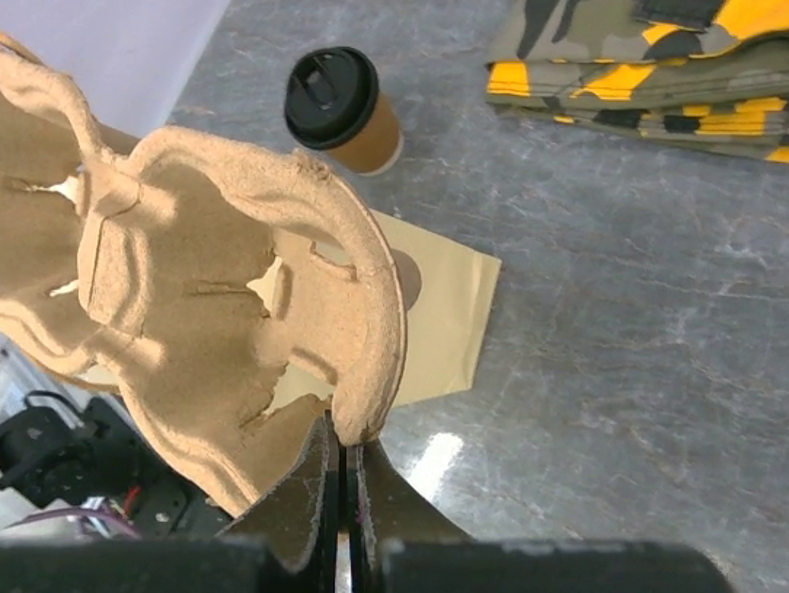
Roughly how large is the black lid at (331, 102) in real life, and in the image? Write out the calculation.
True size ~ 8.2 cm
Edges: (331, 48), (331, 147)
Apparent size = 147 - 48 = 99 px
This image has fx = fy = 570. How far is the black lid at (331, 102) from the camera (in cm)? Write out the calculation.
Depth = focal length * true size / apparent size = 570 * 8.2 / 99 = 47.2 cm
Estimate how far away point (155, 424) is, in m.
0.176
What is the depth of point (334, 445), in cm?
12.1
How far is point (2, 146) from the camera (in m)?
0.209
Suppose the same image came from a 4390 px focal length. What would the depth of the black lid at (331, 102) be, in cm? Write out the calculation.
Depth = focal length * true size / apparent size = 4390 * 8.2 / 99 = 363.6 cm
